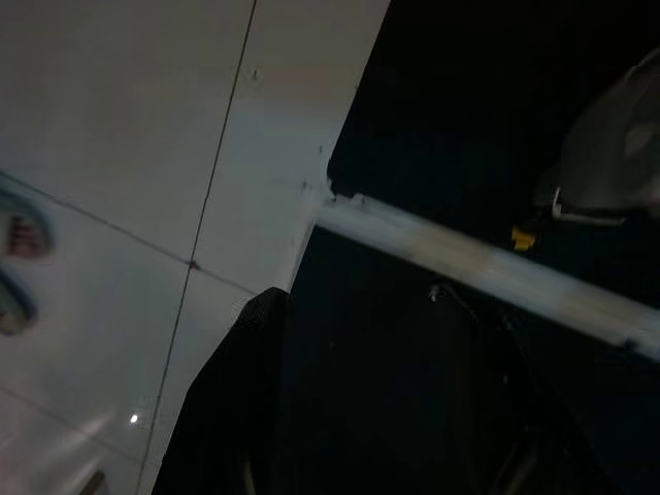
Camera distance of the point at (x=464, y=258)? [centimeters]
approximately 63.3 cm
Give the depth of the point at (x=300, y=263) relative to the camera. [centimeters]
approximately 72.0 cm
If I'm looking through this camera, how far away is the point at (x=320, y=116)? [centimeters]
approximately 63.2 cm
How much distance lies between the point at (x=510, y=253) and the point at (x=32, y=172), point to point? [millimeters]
approximately 904 mm
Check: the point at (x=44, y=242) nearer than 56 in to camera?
yes
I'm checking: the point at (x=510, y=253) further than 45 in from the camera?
no
